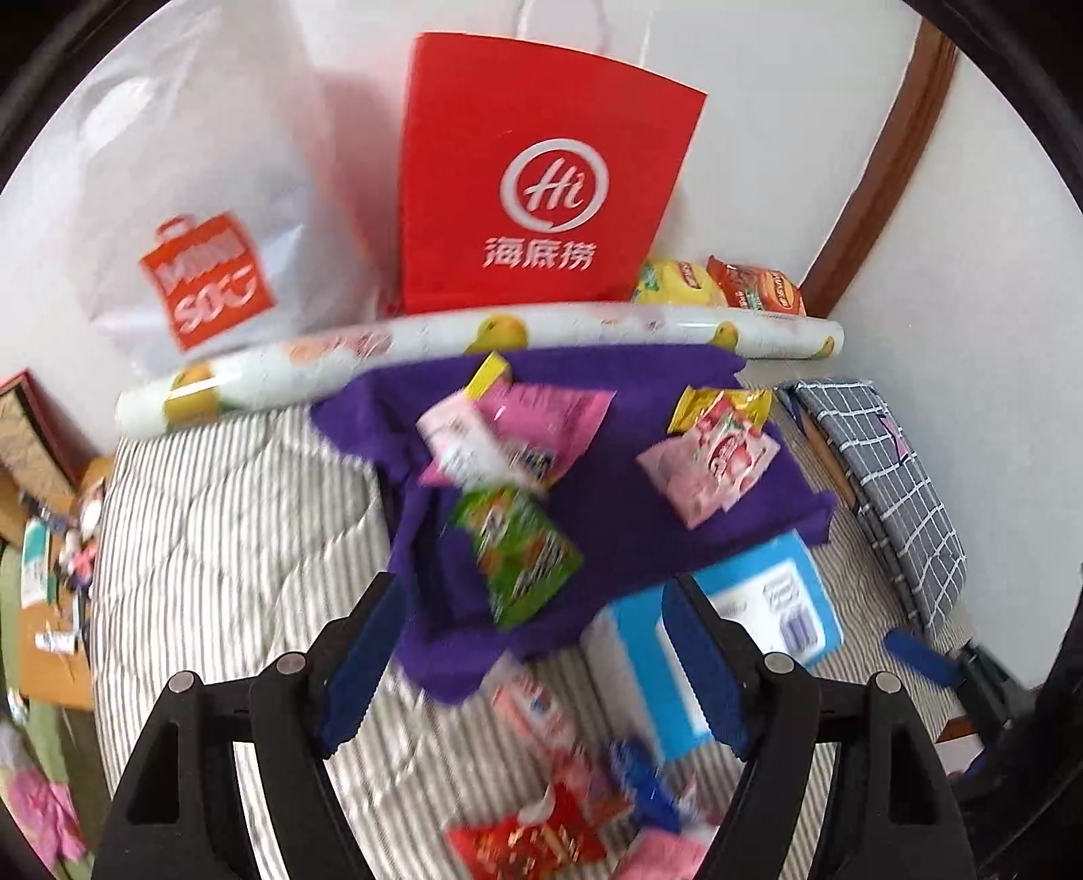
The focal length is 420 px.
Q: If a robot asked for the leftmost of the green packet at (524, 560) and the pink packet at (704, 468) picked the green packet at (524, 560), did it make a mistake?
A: No.
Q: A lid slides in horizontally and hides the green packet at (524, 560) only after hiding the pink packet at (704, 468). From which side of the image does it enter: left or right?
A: Right.
